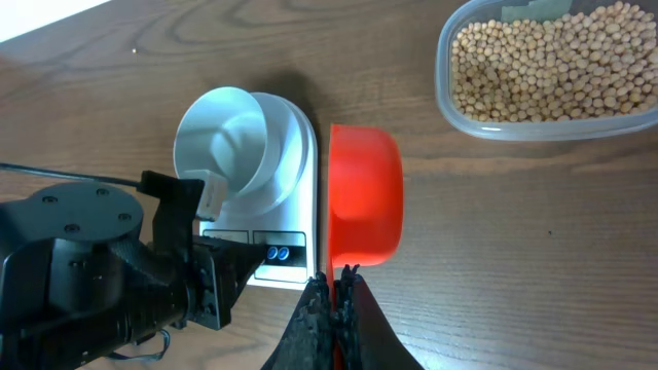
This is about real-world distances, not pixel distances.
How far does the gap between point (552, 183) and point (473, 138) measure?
0.256 feet

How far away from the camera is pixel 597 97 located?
244 millimetres

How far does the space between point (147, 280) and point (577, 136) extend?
1.063 ft

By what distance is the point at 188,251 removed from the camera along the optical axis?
0.28m

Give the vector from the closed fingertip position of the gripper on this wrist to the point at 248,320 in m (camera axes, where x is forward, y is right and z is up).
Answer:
(0.297, -0.091, -0.127)

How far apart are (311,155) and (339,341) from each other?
0.30 m

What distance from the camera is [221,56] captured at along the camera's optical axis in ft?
1.53

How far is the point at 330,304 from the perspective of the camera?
81mm

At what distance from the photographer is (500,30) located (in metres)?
0.28

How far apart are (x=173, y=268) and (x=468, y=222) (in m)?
0.26

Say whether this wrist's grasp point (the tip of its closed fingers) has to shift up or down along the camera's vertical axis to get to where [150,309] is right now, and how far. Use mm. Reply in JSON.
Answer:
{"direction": "down", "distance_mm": 58}

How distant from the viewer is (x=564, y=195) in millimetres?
287

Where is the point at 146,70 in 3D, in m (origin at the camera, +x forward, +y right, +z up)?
(0.524, -0.284, 0.179)

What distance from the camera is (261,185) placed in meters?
0.35

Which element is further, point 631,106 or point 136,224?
point 631,106

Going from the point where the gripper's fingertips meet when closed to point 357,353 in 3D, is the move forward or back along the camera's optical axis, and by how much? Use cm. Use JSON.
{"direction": "back", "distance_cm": 3.5}

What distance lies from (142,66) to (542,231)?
1.920 ft

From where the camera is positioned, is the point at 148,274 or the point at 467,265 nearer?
the point at 148,274

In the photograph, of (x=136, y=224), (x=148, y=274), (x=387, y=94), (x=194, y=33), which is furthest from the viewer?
(x=194, y=33)

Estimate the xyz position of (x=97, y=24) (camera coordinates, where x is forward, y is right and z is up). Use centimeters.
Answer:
(59.4, -41.1, 28.6)

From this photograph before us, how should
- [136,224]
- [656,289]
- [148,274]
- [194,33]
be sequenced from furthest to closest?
[194,33] > [656,289] > [148,274] > [136,224]

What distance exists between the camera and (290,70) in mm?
416

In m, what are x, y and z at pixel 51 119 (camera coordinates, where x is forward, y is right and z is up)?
(0.609, -0.505, 0.117)

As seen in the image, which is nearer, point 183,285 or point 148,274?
point 148,274

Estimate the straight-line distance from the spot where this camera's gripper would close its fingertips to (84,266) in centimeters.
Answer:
15.5

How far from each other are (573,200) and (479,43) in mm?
157

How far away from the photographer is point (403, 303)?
326 millimetres
